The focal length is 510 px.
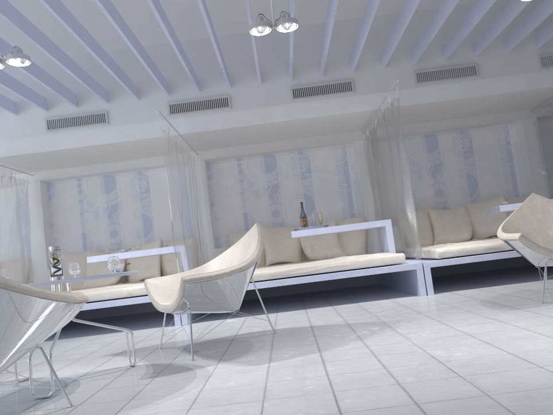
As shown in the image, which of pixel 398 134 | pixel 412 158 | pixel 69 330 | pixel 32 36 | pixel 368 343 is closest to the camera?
pixel 368 343

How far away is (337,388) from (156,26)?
462cm

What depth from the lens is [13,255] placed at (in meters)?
6.05

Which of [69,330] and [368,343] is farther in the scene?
[69,330]

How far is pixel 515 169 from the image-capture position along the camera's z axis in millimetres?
6826

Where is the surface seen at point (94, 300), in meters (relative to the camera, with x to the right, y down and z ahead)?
(-1.65, 0.84, 4.58)

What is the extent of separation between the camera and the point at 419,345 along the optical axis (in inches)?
98.3

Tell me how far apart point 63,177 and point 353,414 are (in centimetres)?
608

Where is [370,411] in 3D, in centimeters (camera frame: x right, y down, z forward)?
(30, 64, 160)

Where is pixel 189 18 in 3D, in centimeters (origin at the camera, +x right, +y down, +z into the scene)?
(-91, -197, 533)

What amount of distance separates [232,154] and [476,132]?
3304mm

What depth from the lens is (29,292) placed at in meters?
1.74

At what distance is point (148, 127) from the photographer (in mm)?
5751

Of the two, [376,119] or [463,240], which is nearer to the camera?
[376,119]

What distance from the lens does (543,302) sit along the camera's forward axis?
3.36m

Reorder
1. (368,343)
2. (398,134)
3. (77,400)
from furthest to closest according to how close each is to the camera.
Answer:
(398,134) > (368,343) > (77,400)

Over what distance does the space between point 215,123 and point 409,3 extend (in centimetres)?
241

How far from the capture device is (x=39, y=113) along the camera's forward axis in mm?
5792

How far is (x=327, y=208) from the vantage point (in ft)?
22.4

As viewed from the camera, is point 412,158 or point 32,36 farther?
point 412,158

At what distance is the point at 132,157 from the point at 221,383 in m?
4.89

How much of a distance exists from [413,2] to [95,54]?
278cm

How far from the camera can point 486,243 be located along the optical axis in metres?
4.56
